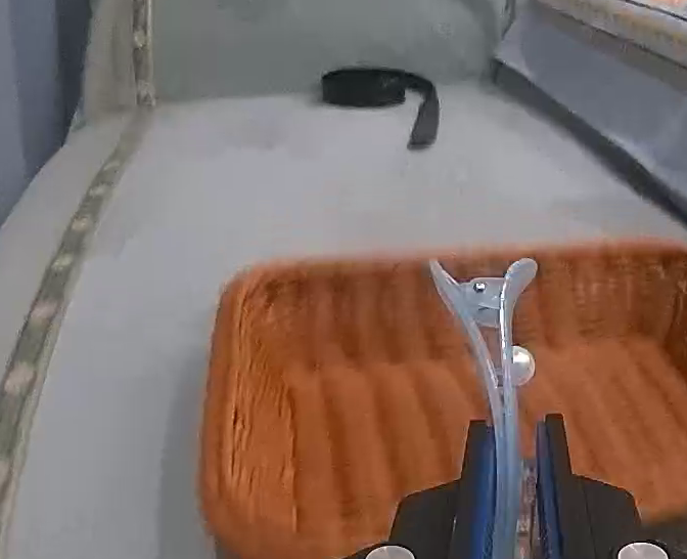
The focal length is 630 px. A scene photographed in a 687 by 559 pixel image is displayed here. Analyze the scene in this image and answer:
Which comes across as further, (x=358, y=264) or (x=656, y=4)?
(x=656, y=4)

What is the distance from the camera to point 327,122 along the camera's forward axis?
0.868 m

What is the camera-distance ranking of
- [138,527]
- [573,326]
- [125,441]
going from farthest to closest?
[573,326] → [125,441] → [138,527]

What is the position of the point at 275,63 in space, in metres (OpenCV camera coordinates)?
(-0.131, -0.365, 1.043)

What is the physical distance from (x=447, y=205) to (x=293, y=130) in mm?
318

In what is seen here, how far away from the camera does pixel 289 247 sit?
1.748ft

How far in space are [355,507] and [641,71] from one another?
2.187 ft

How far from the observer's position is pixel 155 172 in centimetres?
72.6

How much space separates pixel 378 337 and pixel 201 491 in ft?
0.544

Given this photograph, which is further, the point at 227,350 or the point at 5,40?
the point at 5,40

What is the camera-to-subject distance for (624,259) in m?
0.363

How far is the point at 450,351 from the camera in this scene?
0.368 m

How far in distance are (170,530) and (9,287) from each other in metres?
0.336

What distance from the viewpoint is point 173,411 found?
35.9cm

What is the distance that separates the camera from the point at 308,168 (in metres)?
0.702

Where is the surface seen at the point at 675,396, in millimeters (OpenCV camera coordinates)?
(187, 69, 320)

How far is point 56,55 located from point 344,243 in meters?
0.804

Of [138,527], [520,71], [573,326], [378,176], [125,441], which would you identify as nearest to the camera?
[138,527]

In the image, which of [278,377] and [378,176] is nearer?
[278,377]

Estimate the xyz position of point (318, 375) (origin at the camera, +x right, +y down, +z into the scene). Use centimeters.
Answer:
(-1.6, 5.5, 36.3)

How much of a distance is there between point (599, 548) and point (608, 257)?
1.028 ft

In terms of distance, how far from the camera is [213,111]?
38.15 inches

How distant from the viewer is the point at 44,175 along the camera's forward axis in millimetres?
788
